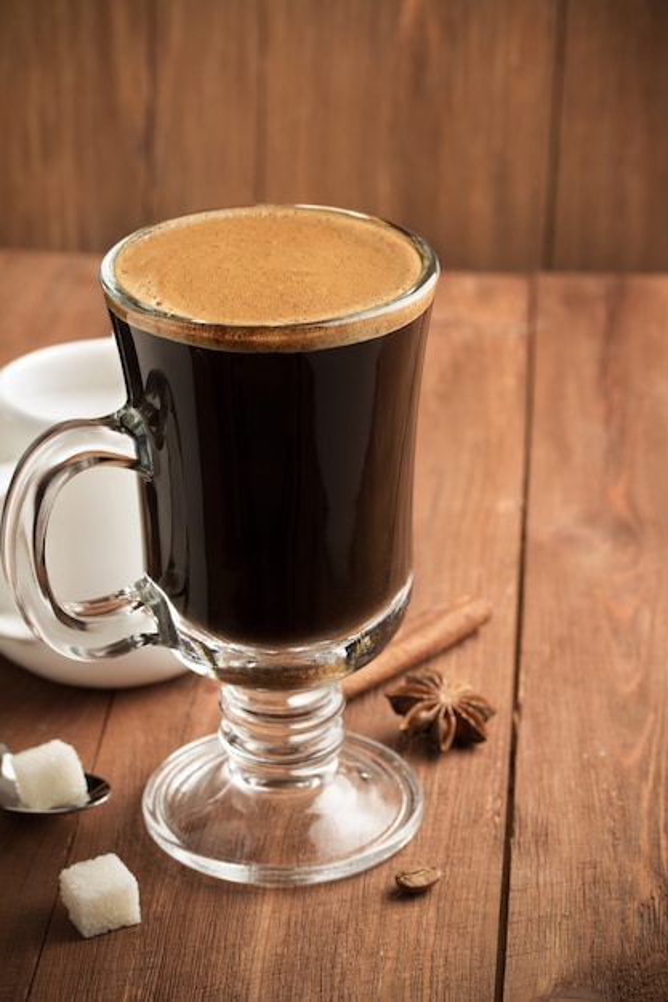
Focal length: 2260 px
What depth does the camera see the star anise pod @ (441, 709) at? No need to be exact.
56cm
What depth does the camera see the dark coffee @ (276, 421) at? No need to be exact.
48cm
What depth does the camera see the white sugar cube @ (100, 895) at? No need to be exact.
50cm
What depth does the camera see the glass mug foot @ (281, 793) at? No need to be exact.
56cm
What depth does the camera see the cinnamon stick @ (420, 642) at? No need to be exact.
61cm
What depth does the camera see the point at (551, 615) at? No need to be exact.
62cm
